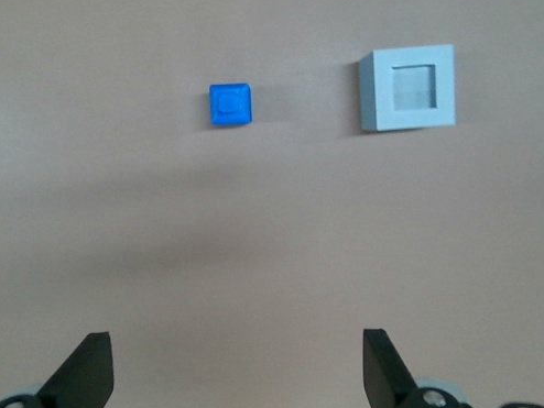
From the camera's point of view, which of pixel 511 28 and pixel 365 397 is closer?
pixel 511 28

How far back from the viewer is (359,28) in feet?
1.760

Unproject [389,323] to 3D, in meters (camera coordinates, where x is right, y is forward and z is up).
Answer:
(0.165, 0.606, -0.168)

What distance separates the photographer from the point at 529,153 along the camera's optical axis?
56.7cm

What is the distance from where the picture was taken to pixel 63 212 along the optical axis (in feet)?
1.884

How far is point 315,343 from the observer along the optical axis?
0.610 m

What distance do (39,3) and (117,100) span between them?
0.157 m

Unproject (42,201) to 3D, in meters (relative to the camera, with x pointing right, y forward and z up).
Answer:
(-0.312, 0.571, 0.003)

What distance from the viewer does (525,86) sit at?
552 mm

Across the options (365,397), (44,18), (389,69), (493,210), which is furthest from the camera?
(365,397)

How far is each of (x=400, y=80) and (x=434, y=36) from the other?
0.113 meters

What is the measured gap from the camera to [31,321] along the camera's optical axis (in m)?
0.600

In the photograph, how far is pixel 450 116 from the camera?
481mm

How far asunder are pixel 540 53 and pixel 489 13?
0.086 m

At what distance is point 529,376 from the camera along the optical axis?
62.2 cm

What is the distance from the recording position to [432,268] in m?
0.593

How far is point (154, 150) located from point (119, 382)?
0.338m

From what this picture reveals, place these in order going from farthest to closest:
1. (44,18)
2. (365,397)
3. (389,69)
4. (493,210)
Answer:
(365,397), (493,210), (44,18), (389,69)

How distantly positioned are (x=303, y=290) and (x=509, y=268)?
0.946 feet

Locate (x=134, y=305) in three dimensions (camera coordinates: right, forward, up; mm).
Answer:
(-192, 597, -141)

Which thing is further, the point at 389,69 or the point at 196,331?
the point at 196,331

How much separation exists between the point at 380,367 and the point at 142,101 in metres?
0.511
